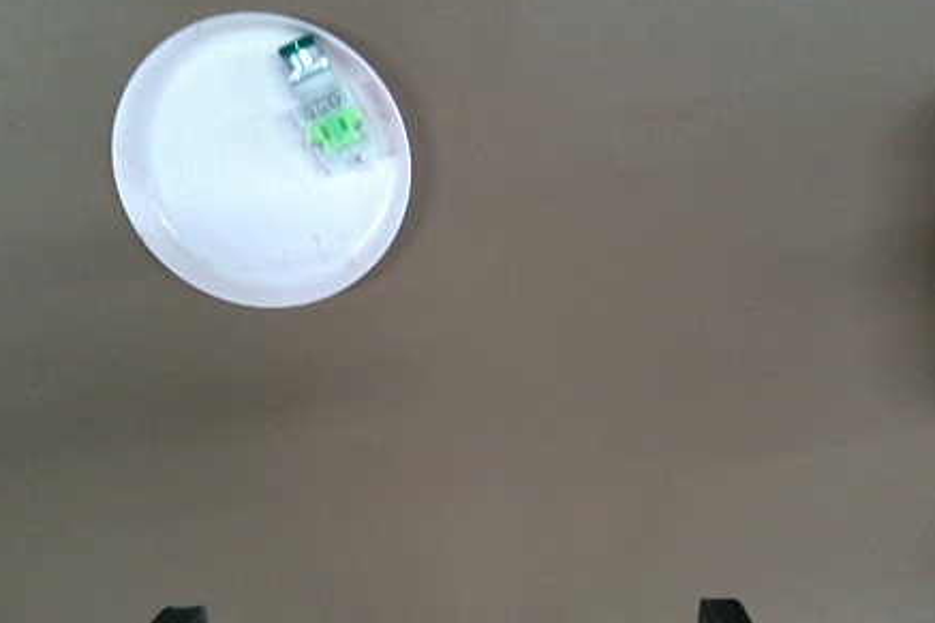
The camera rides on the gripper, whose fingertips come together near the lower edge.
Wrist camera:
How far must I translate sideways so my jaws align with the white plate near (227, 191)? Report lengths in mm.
left 176mm
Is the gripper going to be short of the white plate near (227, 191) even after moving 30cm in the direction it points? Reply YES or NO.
YES
